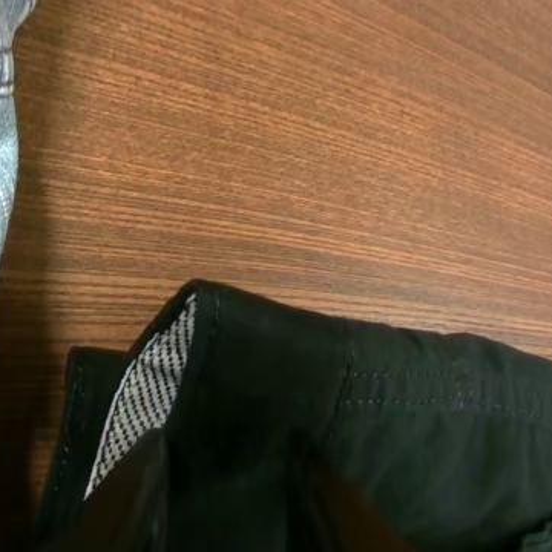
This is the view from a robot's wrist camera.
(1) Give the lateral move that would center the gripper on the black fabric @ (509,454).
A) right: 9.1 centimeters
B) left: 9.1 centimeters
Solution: A)
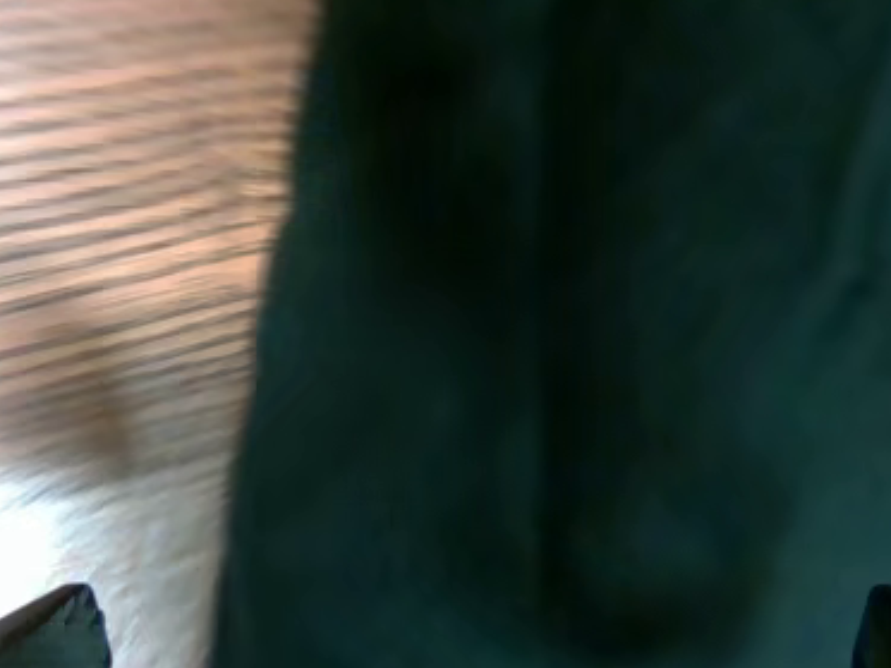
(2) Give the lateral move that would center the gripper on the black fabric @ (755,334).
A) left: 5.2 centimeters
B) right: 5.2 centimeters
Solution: B)
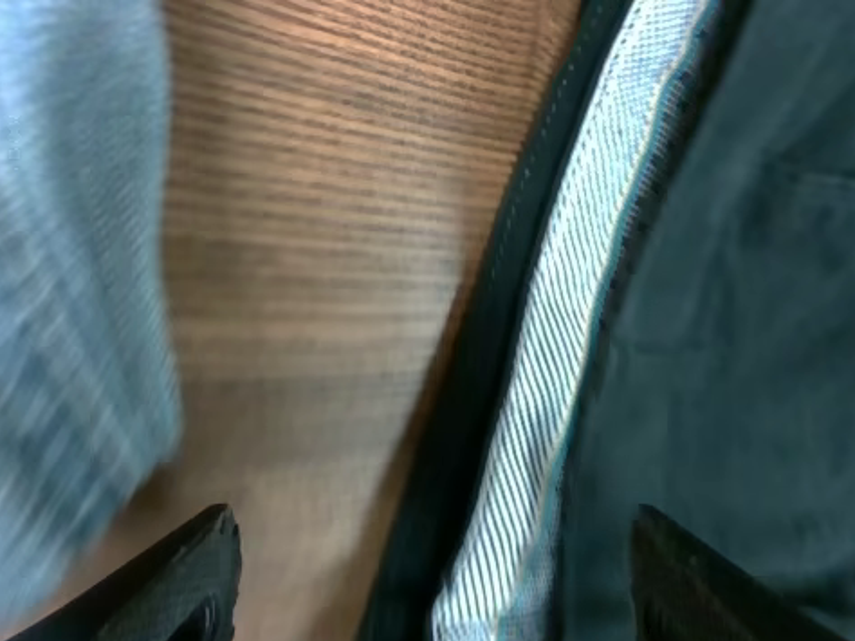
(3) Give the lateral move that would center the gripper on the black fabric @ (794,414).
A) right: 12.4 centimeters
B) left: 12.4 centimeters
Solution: A)
